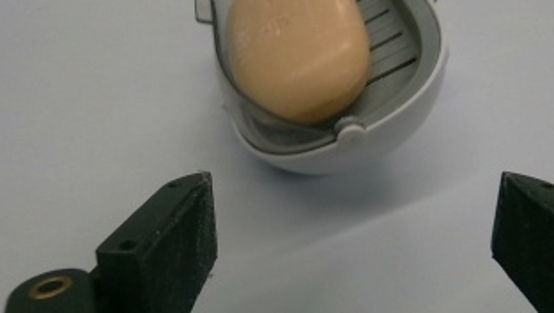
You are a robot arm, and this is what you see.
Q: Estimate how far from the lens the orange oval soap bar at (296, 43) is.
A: 14.7 cm.
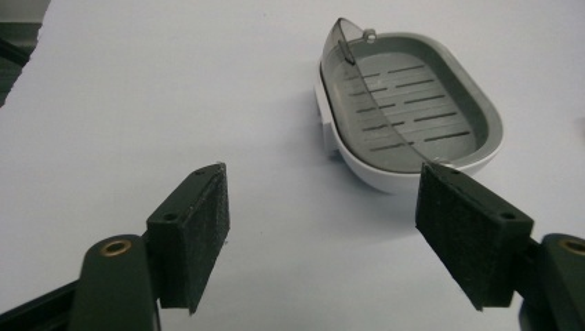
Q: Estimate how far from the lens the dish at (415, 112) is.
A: 18.4 cm.
